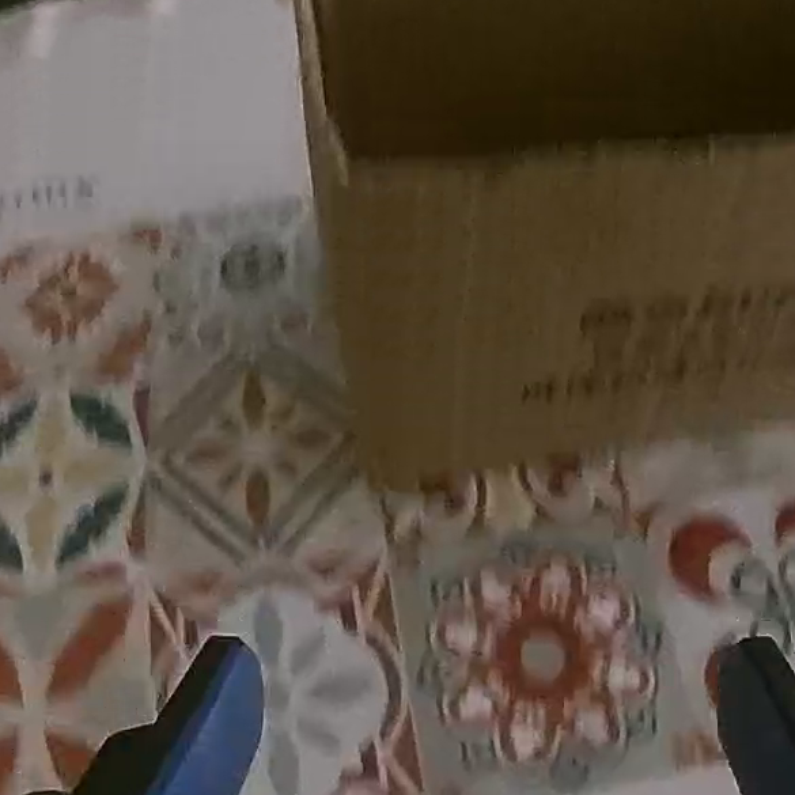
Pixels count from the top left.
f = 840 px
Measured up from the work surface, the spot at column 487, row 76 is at 80 millimetres.
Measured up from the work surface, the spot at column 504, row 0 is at 116 millimetres.
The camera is 268 millimetres above the work surface.
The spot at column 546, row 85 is 74 millimetres above the work surface.
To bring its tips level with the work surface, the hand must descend 139 millimetres.
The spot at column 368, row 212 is 139 millimetres above the work surface.
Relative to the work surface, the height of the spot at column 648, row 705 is 0 millimetres.
